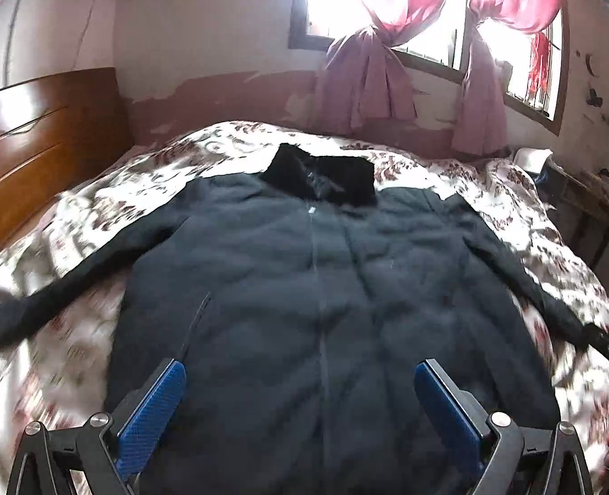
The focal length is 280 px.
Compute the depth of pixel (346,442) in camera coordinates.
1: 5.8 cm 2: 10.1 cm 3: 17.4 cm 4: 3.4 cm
3
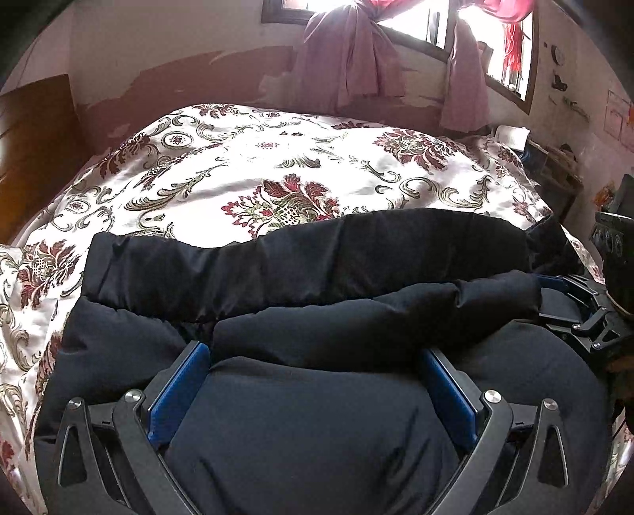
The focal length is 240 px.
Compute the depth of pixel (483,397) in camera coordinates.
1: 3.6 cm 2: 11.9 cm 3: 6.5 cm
3
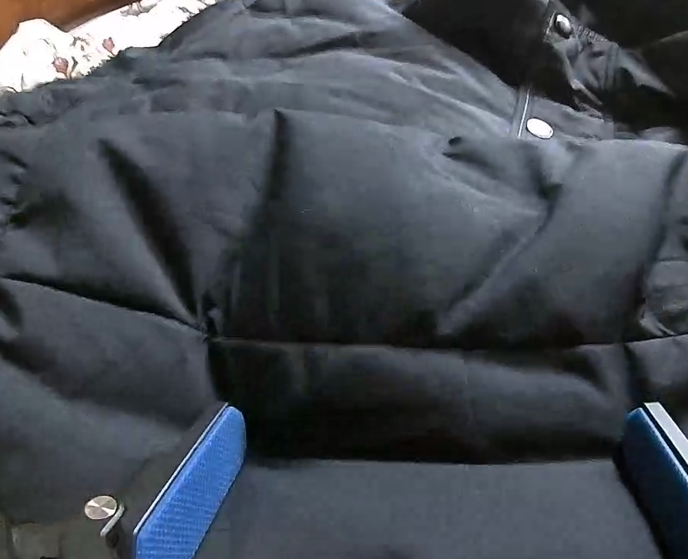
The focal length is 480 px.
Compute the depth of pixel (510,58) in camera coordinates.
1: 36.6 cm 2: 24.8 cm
2
